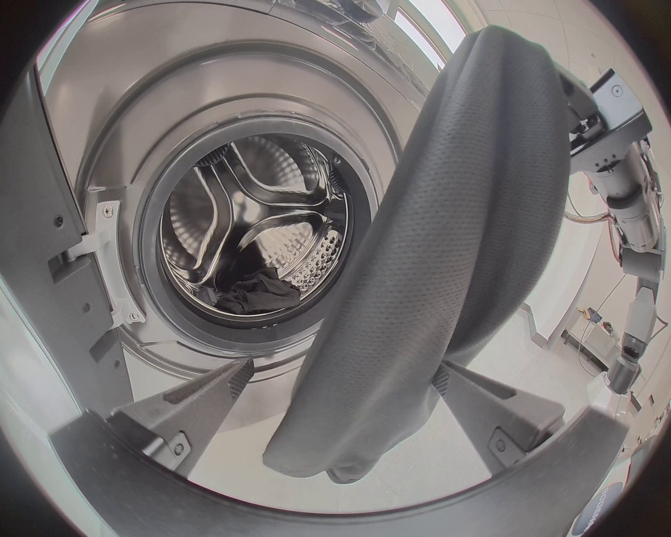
<question>What's the distance between the drum at [280, 168] and pixel [223, 209]? Answer in a sentence.</question>
<answer>The direct distance between the drum at [280, 168] and pixel [223, 209] works out to 7.0 in.</answer>
<question>Please report the distance between the lens and the drum at [280, 168]. Answer in a sentence.</question>
<answer>The depth of the drum at [280, 168] is 16.6 in.</answer>
<question>Taking 3 in as the threshold, is pixel [237, 136] beyond it from the camera? (yes/no)</question>
<answer>yes</answer>
<question>distance from camera to pixel [179, 171]? Answer in a sentence.</question>
<answer>The range from the camera to pixel [179, 171] is 4.3 in.</answer>
<question>Hey, which is nearer the camera, pixel [246, 117] or pixel [200, 321]? Answer in a sentence.</question>
<answer>Of pixel [246, 117] and pixel [200, 321], the camera is closer to pixel [246, 117].</answer>
<question>Please compute the straight-line distance between pixel [246, 117] and pixel [237, 136]. Answer in a sentence.</question>
<answer>The vector from pixel [246, 117] to pixel [237, 136] has a length of 0.8 in.</answer>
<question>Range to pixel [223, 209]? Answer in a sentence.</question>
<answer>As far as I can tell, pixel [223, 209] is 14.5 in from the camera.</answer>
